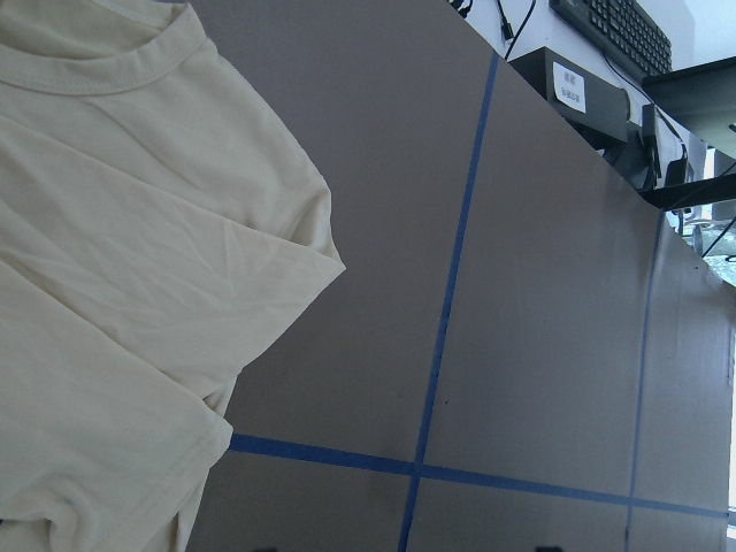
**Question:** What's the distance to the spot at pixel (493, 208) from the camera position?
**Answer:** Around 0.515 m.

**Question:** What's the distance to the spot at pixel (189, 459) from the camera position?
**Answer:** Around 0.297 m.

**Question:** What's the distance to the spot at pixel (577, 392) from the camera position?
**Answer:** Around 0.601 m.

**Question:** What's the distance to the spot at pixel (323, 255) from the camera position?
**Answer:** Around 0.352 m.

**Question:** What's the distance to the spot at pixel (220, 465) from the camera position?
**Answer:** Around 0.318 m.

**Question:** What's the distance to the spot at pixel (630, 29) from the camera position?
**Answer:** Around 0.917 m.

